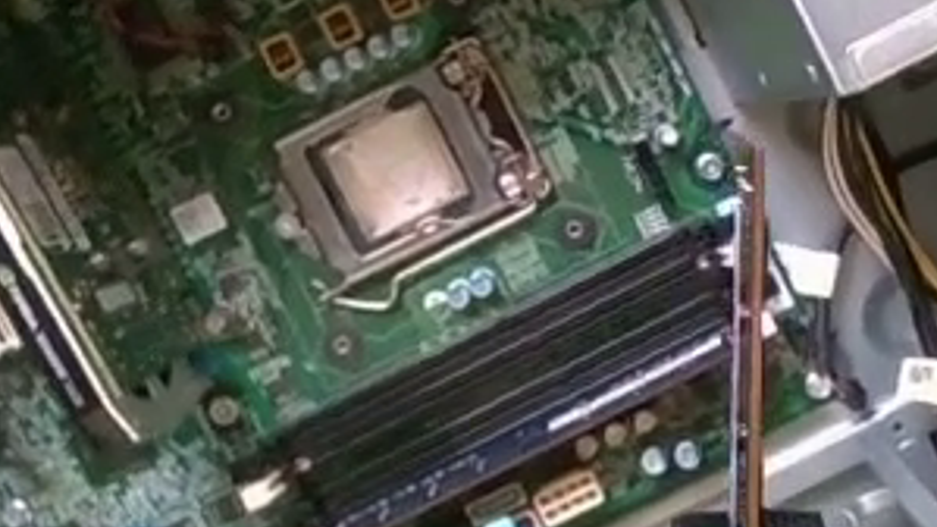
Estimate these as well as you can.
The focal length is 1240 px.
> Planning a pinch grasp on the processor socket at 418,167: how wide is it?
6.7 cm
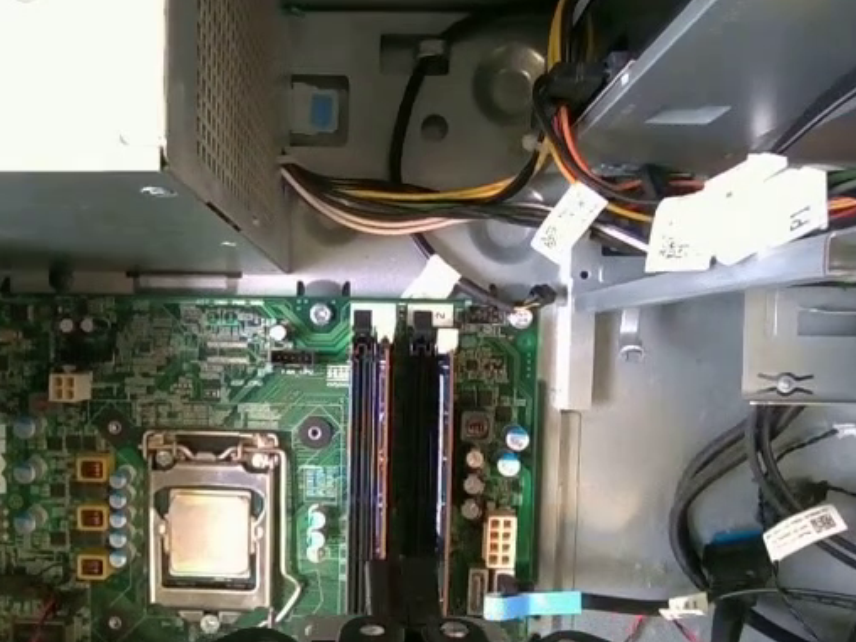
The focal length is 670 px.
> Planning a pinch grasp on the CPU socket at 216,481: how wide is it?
4.7 cm
